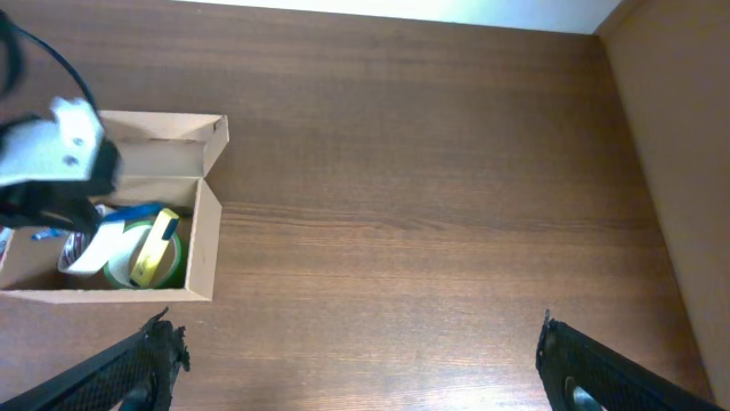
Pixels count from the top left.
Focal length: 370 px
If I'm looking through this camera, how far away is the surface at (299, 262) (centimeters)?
51.8
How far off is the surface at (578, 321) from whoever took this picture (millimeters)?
536
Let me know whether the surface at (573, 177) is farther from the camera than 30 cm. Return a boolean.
True
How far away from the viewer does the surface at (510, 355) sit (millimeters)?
506
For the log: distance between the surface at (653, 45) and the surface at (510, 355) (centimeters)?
58.7
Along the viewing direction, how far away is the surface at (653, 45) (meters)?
0.638
